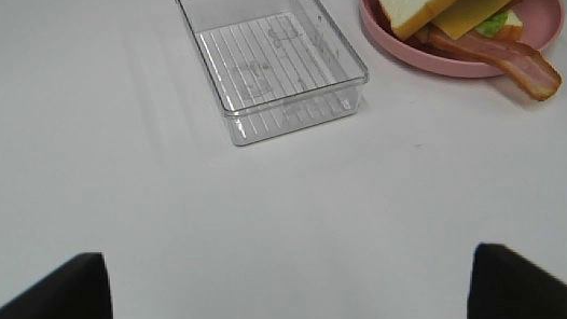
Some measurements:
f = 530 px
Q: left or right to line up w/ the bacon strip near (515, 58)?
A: To center on the bacon strip near (515, 58), the arm must translate right.
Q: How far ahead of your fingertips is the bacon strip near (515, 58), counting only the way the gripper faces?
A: Looking down the gripper's axis, the fingertips are behind the bacon strip near (515, 58) by 0.384 m.
